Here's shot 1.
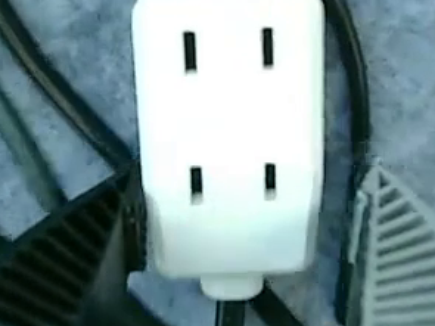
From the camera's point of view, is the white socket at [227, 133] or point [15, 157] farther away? point [15, 157]
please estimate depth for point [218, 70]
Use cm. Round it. roughly 11 cm
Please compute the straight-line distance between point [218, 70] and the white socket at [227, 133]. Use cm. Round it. roughly 1 cm
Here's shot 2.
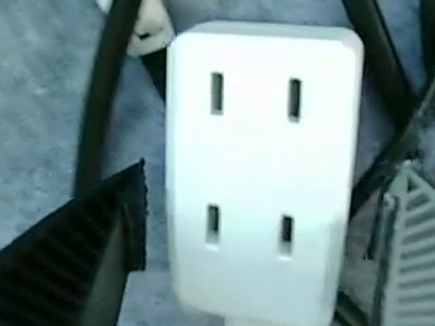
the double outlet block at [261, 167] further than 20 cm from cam no
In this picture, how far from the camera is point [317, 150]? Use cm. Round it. roughly 11 cm
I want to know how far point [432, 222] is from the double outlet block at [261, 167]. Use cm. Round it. roughly 3 cm
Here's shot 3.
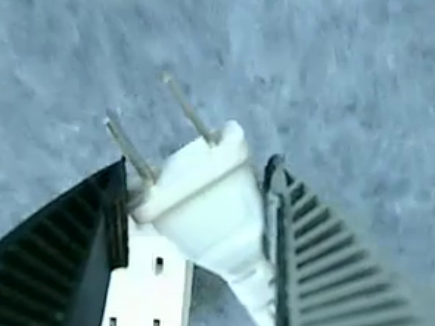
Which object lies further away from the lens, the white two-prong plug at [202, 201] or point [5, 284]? the white two-prong plug at [202, 201]
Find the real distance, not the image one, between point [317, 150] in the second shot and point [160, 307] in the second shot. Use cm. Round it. roughly 6 cm
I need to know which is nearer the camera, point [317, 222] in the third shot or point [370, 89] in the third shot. point [317, 222] in the third shot
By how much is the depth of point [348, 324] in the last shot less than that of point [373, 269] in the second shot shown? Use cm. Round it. 5 cm
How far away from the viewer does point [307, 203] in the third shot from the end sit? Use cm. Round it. roughly 12 cm
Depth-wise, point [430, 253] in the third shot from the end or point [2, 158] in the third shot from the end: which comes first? point [430, 253] in the third shot from the end
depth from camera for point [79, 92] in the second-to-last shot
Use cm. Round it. roughly 13 cm
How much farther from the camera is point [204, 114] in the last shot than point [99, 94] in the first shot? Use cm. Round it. 4 cm
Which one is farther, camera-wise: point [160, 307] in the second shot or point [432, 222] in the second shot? point [160, 307] in the second shot
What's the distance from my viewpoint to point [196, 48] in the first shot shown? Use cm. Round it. roughly 11 cm
